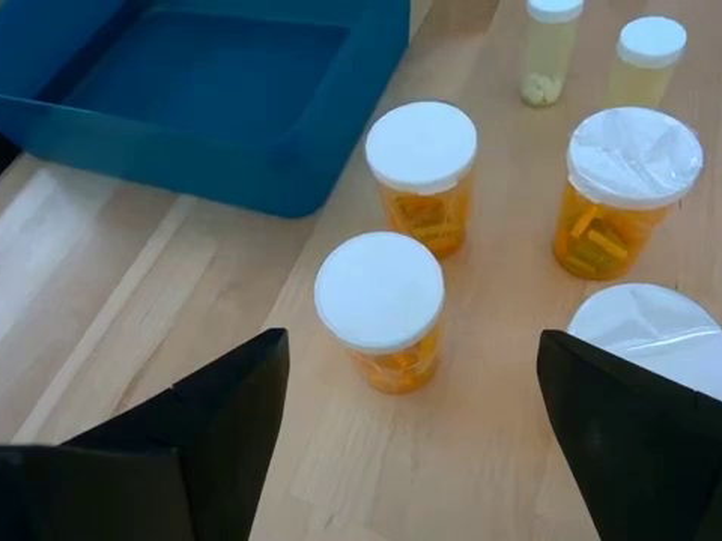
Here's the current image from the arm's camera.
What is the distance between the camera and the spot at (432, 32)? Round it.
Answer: 35 cm.
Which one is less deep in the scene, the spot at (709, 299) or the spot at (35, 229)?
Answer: The spot at (709, 299).
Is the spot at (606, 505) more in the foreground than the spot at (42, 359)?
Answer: Yes.
